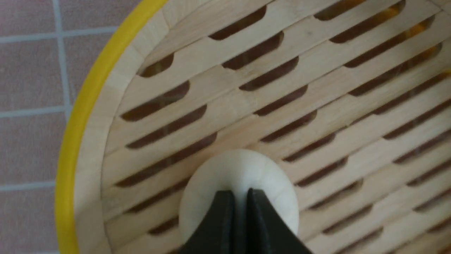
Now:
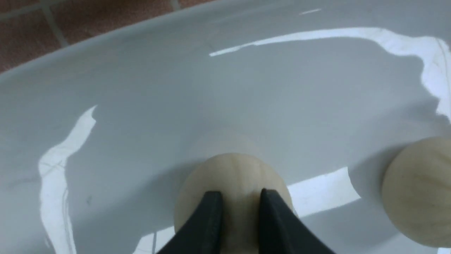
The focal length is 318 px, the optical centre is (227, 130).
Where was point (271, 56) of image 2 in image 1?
out of view
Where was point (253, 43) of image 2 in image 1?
out of view
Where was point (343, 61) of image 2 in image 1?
out of view
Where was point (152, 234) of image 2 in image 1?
out of view
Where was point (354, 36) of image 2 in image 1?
out of view
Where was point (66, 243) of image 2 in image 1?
out of view
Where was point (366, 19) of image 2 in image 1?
out of view
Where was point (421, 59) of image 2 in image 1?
out of view
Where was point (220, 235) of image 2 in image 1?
on the gripper
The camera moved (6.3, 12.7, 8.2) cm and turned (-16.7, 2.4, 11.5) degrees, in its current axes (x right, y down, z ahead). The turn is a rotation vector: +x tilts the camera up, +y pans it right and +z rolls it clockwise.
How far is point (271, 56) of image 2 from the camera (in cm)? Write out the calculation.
Match in image 1: out of view, so can't triangulate
Estimated depth ≈ 14.4 cm
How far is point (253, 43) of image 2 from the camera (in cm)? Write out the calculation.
Match in image 1: out of view, so can't triangulate
Estimated depth ≈ 14.0 cm
